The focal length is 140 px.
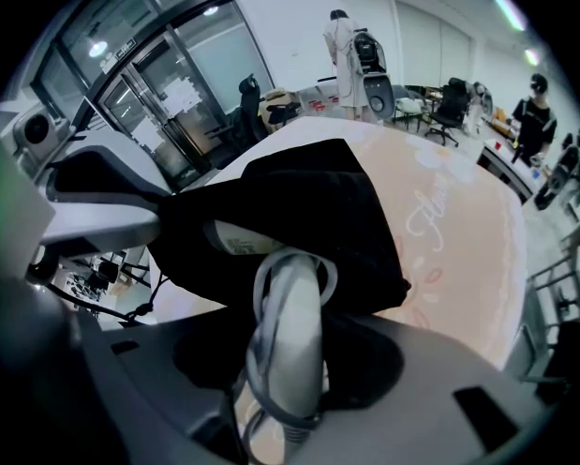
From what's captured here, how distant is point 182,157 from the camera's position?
6.696 feet

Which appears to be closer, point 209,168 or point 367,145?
point 367,145

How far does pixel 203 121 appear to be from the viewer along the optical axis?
175.4 centimetres

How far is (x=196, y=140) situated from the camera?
1941mm

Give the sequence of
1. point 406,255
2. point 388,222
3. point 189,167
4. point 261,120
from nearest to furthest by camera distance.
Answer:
point 406,255
point 388,222
point 261,120
point 189,167

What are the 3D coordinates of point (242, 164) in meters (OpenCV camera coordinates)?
(-0.138, -0.198, 0.378)

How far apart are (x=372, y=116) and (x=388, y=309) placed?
200.1cm

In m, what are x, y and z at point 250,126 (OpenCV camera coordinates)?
(-0.392, -1.069, 1.206)

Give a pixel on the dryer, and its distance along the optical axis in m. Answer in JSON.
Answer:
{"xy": [290, 349], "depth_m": 0.062}

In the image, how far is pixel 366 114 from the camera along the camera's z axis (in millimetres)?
1215

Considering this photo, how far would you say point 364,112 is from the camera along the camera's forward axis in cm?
121.3

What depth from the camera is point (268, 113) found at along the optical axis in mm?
1421

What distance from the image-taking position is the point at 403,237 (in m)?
0.15

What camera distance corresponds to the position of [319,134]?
13.43 inches

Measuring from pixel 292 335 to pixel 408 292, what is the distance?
138mm

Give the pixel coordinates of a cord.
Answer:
(256, 293)

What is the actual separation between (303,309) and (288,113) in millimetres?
1776

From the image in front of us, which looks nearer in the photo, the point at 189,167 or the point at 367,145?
the point at 367,145

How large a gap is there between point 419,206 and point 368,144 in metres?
0.19
